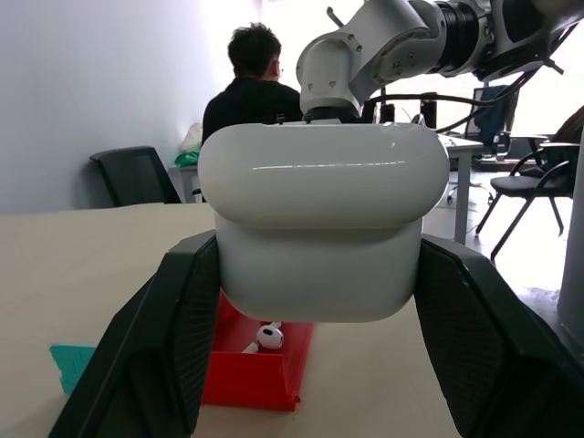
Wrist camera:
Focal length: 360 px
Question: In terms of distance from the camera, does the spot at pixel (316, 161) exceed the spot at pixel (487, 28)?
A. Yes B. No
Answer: B

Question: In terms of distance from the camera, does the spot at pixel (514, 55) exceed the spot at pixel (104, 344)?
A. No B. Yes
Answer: B

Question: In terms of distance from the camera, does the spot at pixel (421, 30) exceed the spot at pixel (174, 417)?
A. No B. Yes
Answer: B

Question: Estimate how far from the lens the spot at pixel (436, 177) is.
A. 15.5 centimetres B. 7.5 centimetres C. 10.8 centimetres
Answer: B

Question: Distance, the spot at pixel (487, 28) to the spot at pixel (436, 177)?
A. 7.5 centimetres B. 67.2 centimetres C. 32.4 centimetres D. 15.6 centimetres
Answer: C

